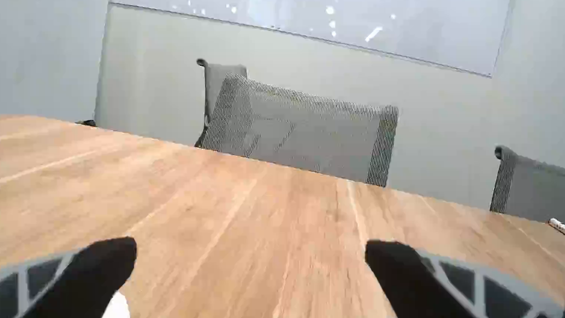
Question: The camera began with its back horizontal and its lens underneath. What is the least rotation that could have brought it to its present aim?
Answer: Approx. 77°

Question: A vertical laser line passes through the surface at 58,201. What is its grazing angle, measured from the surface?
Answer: Approx. 90°

